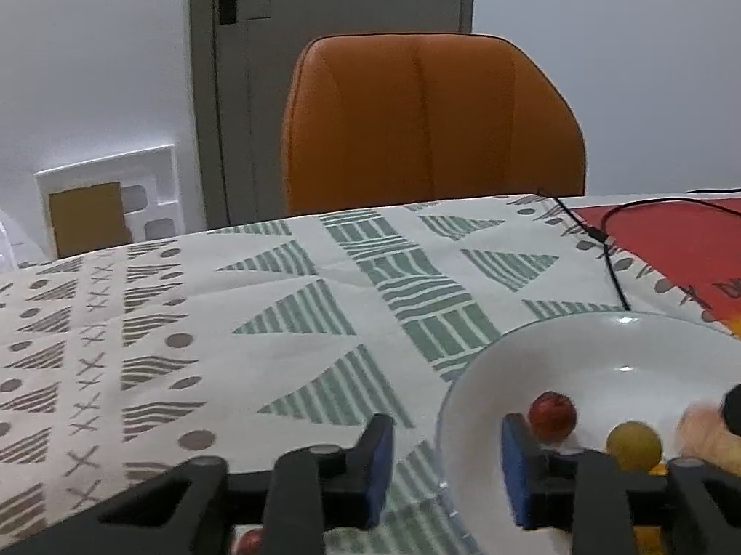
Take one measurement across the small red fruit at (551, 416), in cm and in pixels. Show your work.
Actual size ≈ 2.4 cm
Edges: (534, 399), (569, 434)
Apparent size = sqrt((569 - 534)^2 + (434 - 399)^2) = 49 px
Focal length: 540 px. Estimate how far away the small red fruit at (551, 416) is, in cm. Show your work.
Depth = focal length * actual size / apparent size = 540 * 2.4 / 49 = 26.4 cm
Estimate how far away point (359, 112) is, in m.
0.681
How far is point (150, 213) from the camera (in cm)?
143.5
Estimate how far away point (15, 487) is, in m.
0.188
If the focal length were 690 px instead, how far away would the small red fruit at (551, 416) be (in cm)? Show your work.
Depth = focal length * actual size / apparent size = 690 * 2.4 / 49 = 33.8 cm
